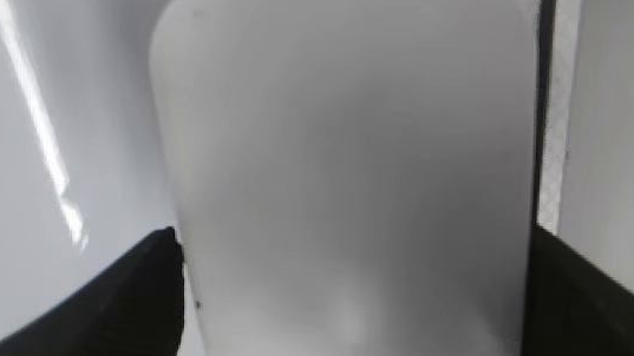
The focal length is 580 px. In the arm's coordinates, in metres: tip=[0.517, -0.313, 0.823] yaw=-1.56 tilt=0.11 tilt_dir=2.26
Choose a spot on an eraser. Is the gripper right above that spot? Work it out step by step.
Eraser: pixel (345, 186)
Spot straight below the gripper: (341, 263)
Gap right in the picture ≈ 0.001 m
Gap up in the picture ≈ 0.027 m
Picture right, in the arm's axes = (cos(yaw), sin(yaw)) = (cos(-1.56), sin(-1.56)) = (0.011, -1.000)
Picture up, in the arm's axes = (-sin(yaw), cos(yaw)) = (1.000, 0.011)
Move = gap right × picture right + gap up × picture up = 0.001 × (0.011, -1.000) + 0.027 × (1.000, 0.011) = (0.027, -0.001) m
New position = tip + move = (0.517, -0.313) + (0.027, -0.001) = (0.544, -0.314) m
Distance to move = √(0.027² + (-0.001)²) = 0.027 m
Lined up (within 0.02 m)? 0.027 ≥ 0.02, so no
